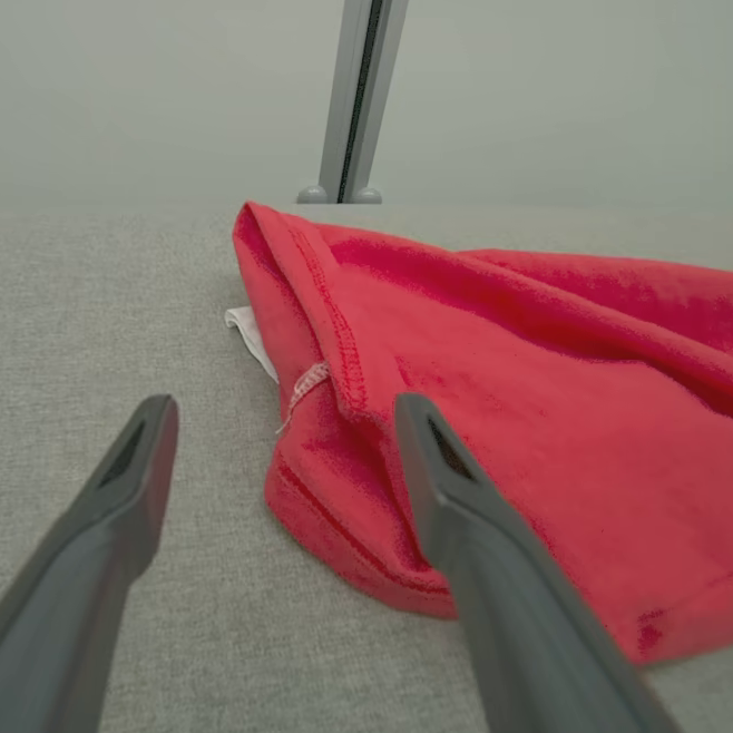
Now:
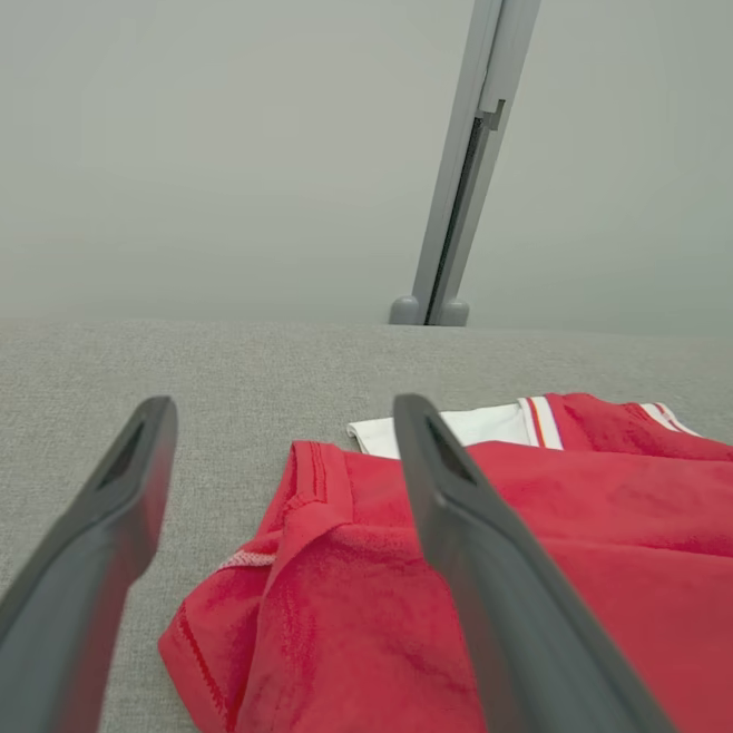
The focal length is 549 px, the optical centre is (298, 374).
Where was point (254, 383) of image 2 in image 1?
[105, 270]
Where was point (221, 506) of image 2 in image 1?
[42, 427]
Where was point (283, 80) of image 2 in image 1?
out of view
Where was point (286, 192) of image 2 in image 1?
[160, 58]
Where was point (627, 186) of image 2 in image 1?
[546, 52]
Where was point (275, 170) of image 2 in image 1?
[144, 30]
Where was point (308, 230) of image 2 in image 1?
[191, 107]
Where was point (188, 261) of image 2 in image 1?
[49, 150]
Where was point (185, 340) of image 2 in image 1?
[17, 225]
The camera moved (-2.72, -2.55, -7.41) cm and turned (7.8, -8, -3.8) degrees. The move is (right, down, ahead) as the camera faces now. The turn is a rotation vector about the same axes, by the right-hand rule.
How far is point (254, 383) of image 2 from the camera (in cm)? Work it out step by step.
Same point in image 1: (105, 270)
Lens distortion: small
Corrected for the turn = (105, 270) rotated by (-7.8, 8, 3.8) degrees = (195, 339)
Disparity in x = 195 - 254 = -59 px
Pixels from centre = 195 - 298 = -103 px
Depth = (focal length * move right - pixels from centre * move ahead) / disparity = (549 * (-2.72) - (-103) * (-7.41)) / (-59) = (-1493.28 - 763.23) / (-59) = -2256.51 / (-59) = 38.2 cm
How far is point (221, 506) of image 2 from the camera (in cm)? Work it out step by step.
Same point in image 1: (42, 427)
Lens distortion: small
Corrected for the turn = (42, 427) rotated by (-7.8, 8, 3.8) degrees = (121, 485)
Disparity in x = 121 - 221 = -100 px
Pixels from centre = 121 - 298 = -177 px
Depth = (focal length * move right - pixels from centre * move ahead) / disparity = (549 * (-2.72) - (-177) * (-7.41)) / (-100) = (-1493.28 - 1311.57) / (-100) = -2804.85 / (-100) = 28.0 cm
